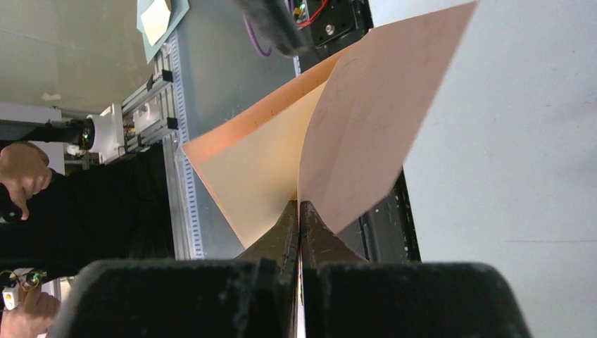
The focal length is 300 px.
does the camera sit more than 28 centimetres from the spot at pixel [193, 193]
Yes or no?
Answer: yes
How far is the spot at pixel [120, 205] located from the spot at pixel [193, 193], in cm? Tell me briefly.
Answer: Approximately 33.1 centimetres.
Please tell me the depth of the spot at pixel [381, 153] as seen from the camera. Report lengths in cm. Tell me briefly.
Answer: I'd say 15.0 centimetres.
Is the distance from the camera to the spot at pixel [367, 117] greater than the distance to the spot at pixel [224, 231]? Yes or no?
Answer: no
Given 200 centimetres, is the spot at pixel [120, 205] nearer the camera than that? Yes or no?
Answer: yes
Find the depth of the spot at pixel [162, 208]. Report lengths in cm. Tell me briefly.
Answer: It's 84.0 centimetres away.
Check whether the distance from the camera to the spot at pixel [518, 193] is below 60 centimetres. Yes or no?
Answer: yes
